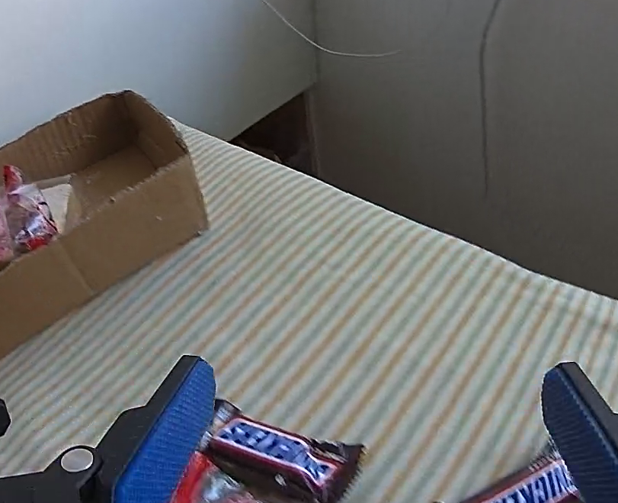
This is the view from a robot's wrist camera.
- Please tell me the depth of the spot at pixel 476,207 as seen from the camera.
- 26.7 inches
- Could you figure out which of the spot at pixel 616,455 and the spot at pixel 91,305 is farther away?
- The spot at pixel 91,305
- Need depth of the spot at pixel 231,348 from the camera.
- 10.3 inches
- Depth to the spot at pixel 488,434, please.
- 8.1 inches
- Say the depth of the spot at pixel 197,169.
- 15.1 inches
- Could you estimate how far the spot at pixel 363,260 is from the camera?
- 11.6 inches
